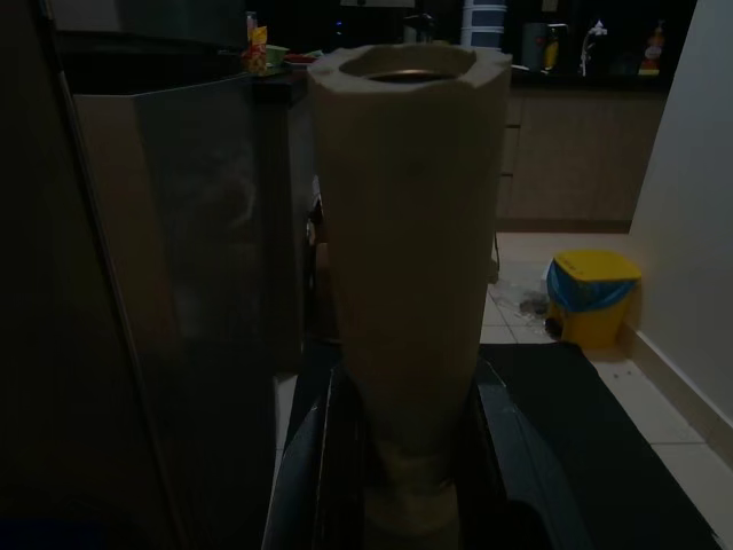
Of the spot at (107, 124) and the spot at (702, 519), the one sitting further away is the spot at (702, 519).
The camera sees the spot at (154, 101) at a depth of 32.5 centimetres.
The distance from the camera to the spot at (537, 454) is 7.2 centimetres.
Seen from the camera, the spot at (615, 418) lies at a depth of 102.5 centimetres.
